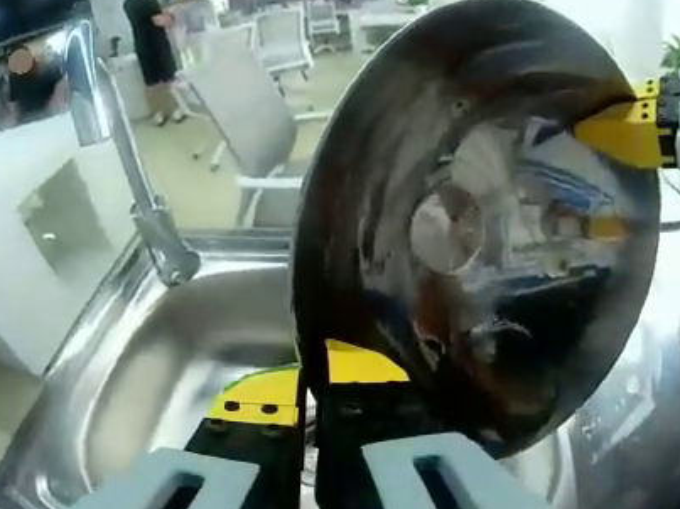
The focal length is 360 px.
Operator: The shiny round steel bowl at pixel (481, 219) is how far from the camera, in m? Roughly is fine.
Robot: ~0.15 m
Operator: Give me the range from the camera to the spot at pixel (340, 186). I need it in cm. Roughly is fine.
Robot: ~11 cm
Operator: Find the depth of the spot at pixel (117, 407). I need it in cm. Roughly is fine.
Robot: ~30 cm
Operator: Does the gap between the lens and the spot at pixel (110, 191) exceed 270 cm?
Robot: no
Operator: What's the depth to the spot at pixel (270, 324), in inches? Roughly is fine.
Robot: ~18 in
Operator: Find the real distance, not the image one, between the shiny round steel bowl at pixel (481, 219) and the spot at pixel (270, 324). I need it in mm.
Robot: ~349 mm
